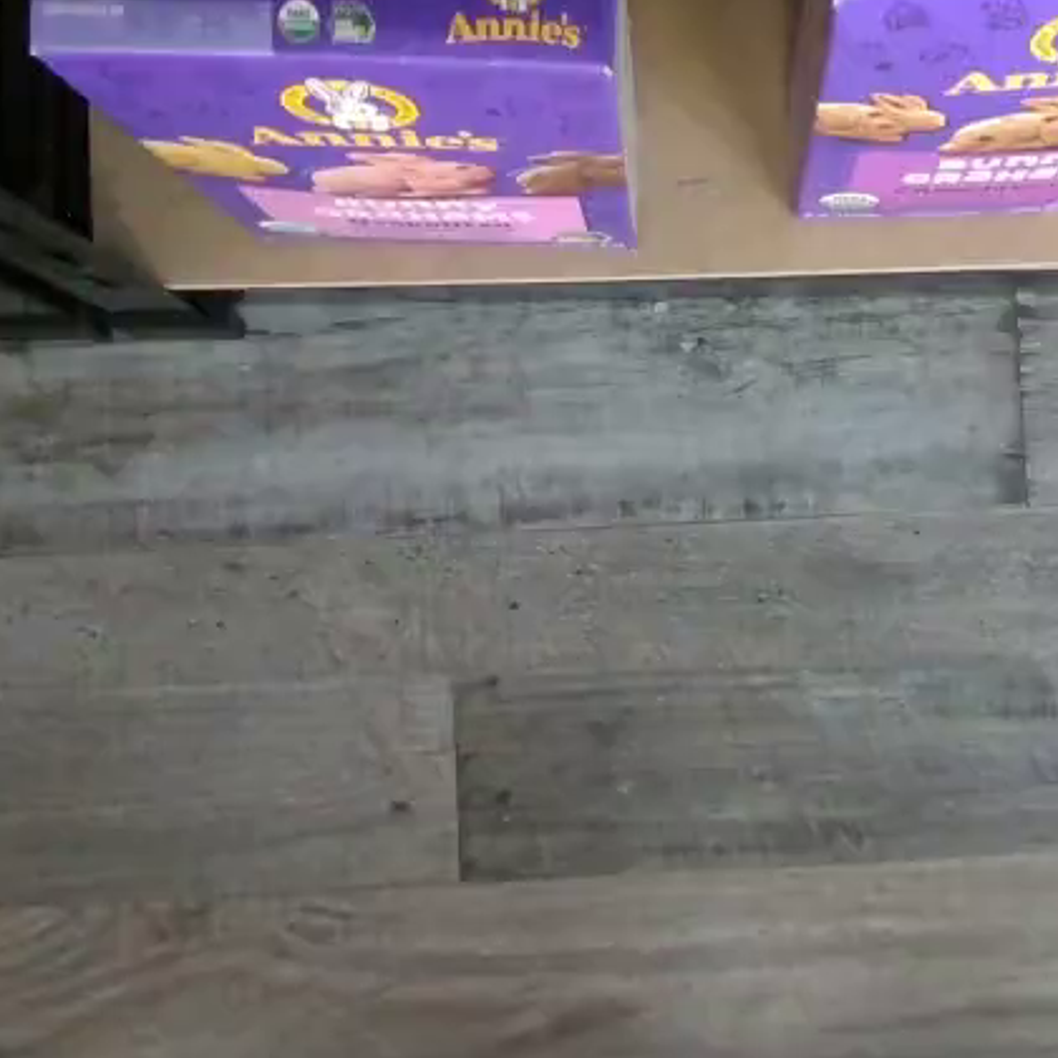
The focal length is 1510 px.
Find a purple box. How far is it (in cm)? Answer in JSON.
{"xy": [364, 86], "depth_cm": 37.6}
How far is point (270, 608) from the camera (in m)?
0.62
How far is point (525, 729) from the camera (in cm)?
62.2
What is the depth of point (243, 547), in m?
0.63
